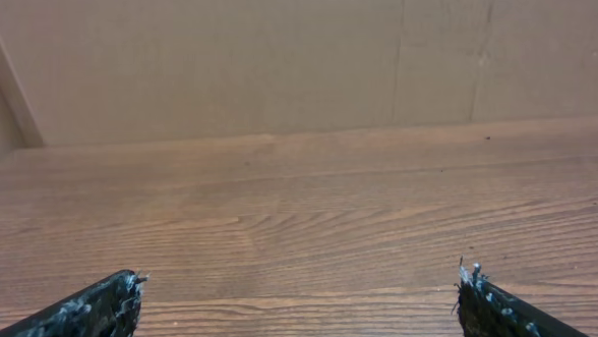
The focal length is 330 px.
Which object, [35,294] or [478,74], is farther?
[478,74]

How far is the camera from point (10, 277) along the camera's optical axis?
1.129 feet

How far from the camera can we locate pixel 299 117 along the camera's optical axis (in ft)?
2.020

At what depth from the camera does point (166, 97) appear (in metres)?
0.598

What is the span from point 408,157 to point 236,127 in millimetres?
315

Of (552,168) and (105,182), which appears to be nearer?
(552,168)

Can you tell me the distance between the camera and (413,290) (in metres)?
0.293

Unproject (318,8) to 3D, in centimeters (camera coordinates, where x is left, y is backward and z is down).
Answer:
(-3.2, -52.9, -25.5)

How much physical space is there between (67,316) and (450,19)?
2.025ft

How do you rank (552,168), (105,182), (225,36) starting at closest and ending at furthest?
(552,168), (105,182), (225,36)

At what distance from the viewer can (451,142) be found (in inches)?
21.43

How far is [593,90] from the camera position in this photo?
59.0 cm

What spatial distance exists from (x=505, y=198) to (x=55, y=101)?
74.4 centimetres

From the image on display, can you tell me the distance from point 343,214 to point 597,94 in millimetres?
566

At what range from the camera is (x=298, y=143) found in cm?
58.0

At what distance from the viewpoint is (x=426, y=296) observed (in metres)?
0.286

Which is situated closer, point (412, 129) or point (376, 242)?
point (376, 242)

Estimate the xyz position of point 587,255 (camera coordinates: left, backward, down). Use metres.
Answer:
(-0.282, -0.314, 0.084)

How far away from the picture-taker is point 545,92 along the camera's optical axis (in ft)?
1.942

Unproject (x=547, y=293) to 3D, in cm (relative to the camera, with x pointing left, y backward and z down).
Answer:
(-21.7, -27.9, 10.9)

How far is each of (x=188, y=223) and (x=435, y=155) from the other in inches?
14.68

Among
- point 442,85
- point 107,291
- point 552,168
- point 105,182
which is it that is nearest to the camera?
point 107,291

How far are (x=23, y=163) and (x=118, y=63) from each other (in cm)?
24.7
